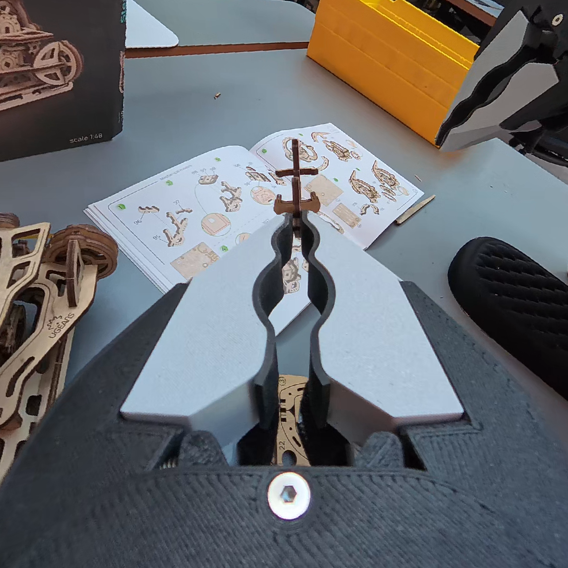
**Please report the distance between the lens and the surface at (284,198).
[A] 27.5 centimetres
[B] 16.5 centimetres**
[A] 27.5 centimetres

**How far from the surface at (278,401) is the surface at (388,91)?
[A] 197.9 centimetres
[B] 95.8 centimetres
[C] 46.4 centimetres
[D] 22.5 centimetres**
[C] 46.4 centimetres

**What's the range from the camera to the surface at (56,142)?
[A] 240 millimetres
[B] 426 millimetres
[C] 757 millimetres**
[A] 240 millimetres

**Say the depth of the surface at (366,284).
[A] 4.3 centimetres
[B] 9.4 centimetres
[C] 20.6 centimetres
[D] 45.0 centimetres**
[B] 9.4 centimetres

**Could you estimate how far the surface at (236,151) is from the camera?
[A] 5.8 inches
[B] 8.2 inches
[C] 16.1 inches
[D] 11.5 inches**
[D] 11.5 inches

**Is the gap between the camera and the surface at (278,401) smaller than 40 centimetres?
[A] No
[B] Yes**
[B] Yes

